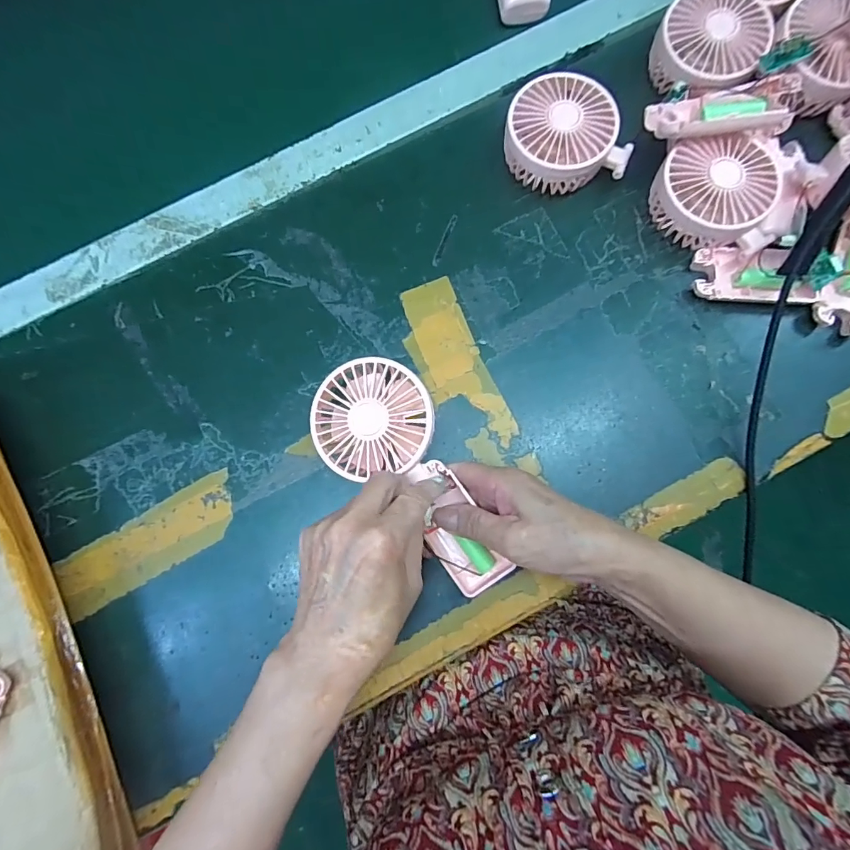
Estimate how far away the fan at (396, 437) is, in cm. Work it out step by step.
Opposite edges: (346, 362), (466, 597)
Real size ≈ 18.8 cm
Size in the image = sqrt((466 - 346)^2 + (597 - 362)^2) = 264 px
Focal length ≈ 450 px
Distance = focal length * real size / size in the image = 450 * 18.8 / 264 = 32.0 cm
